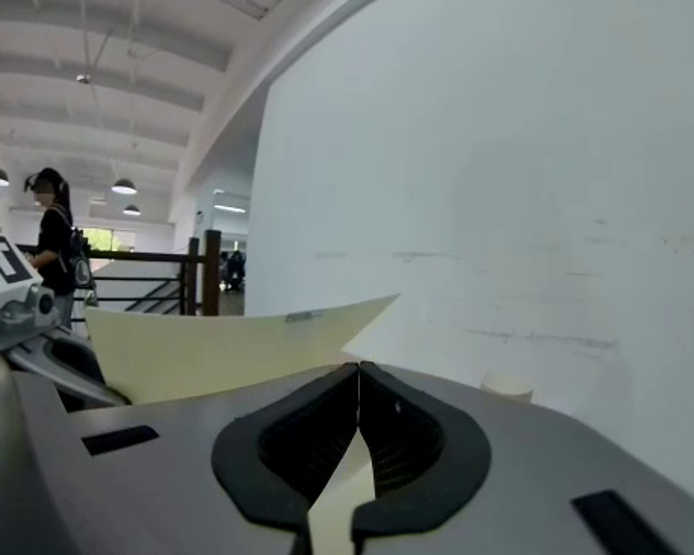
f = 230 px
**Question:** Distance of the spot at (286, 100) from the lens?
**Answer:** 0.961 meters

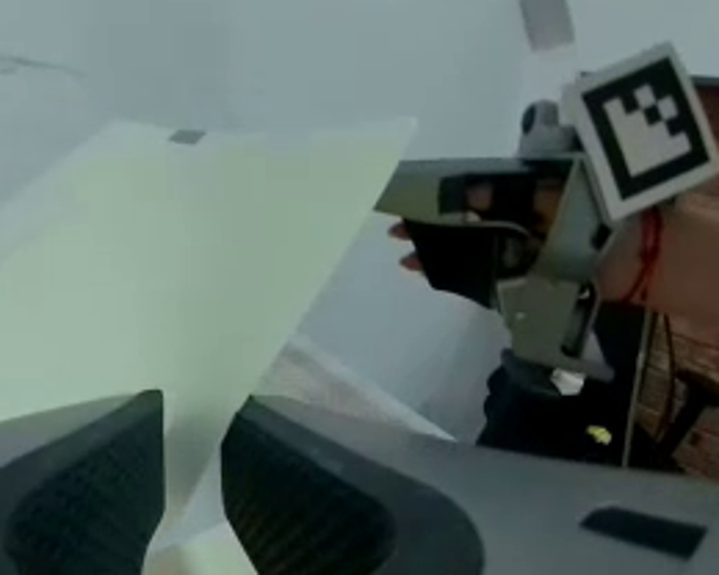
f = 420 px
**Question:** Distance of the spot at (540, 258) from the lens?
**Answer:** 0.222 meters

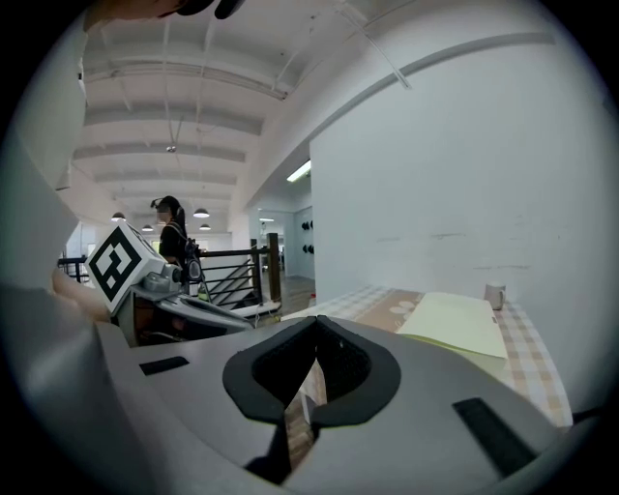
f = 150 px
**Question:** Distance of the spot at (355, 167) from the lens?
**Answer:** 0.943 meters

